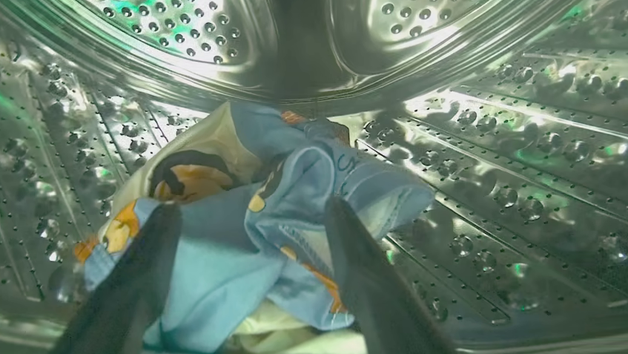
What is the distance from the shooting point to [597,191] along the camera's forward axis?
21.6 cm

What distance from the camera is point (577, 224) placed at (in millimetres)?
214

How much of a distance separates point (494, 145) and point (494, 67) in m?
0.062

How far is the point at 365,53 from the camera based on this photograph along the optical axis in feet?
1.028

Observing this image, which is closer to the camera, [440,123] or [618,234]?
[618,234]

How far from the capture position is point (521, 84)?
0.877 feet

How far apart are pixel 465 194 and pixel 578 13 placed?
137mm

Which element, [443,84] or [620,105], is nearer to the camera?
[620,105]

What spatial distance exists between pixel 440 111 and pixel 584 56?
0.304 ft

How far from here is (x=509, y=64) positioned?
0.276 metres

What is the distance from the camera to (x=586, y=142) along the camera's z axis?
22.9cm

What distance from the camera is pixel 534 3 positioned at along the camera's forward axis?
0.847 ft

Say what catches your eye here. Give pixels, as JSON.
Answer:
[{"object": "light-blue printed garment", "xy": [249, 227]}]

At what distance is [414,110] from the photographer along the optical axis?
0.311 metres

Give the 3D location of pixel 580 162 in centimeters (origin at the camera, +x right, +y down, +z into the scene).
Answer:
(15.0, -0.9, 22.7)

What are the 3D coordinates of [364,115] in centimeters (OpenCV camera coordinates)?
(4.3, -5.4, 33.0)
